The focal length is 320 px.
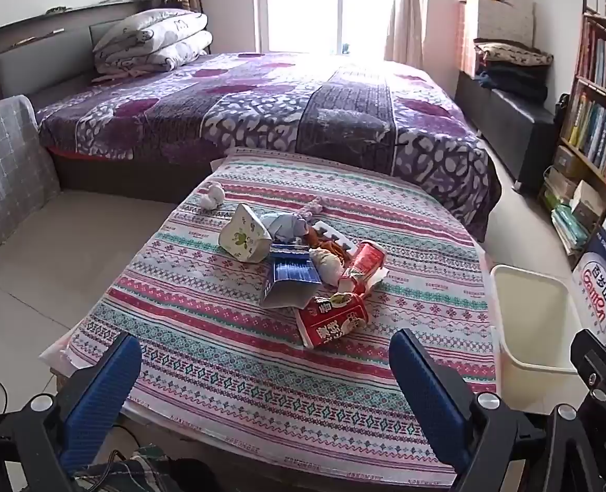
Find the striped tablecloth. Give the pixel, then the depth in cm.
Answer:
(219, 372), 36.2 cm

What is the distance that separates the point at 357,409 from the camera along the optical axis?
33.6 cm

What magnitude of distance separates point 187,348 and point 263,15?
9.368 ft

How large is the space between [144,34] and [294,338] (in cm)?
174.7

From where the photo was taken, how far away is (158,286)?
1.497ft

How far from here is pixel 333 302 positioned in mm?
391

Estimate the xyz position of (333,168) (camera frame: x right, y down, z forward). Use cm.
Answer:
(7.6, -18.4, 75.3)

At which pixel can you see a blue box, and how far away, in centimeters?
(290, 275), 37.9 centimeters

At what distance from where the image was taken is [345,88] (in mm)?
1049

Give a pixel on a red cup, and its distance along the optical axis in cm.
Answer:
(366, 260), 44.7 cm

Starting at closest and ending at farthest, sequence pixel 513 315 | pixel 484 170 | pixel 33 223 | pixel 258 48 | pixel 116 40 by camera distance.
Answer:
pixel 513 315
pixel 484 170
pixel 33 223
pixel 116 40
pixel 258 48

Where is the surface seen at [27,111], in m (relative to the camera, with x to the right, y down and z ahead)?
(-1.092, -0.560, 0.847)

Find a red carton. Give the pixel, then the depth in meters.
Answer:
(331, 321), 0.389 meters

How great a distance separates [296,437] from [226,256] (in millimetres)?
311

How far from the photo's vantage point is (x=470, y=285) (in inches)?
19.33

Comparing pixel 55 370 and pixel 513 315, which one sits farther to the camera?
pixel 513 315

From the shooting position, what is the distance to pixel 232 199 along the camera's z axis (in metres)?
0.639

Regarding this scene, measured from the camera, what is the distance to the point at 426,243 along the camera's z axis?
1.848 feet

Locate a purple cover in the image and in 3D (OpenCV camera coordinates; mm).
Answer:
(272,107), at (-79, -398, 858)

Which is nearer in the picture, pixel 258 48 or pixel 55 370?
pixel 55 370

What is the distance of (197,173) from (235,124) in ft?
0.676

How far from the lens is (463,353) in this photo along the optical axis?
1.291ft

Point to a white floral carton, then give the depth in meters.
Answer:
(244,234), 0.509 meters
